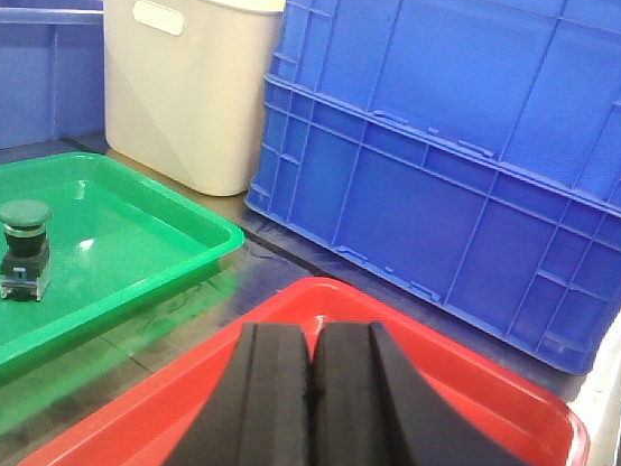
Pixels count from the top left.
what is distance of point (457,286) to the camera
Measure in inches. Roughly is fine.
Looks like 22 inches.
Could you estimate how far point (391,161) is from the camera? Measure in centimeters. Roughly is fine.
It's roughly 55 centimeters from the lens.
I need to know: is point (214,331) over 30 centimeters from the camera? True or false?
True
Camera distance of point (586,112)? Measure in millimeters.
451 millimeters.
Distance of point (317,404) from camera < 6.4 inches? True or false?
True
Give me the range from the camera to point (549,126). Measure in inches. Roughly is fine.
18 inches.
